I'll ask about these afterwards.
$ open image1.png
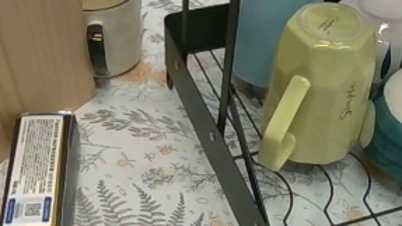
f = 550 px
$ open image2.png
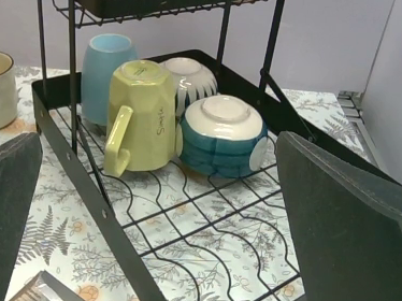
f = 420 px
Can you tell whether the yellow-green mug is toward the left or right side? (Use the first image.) right
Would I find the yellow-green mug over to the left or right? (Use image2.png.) left
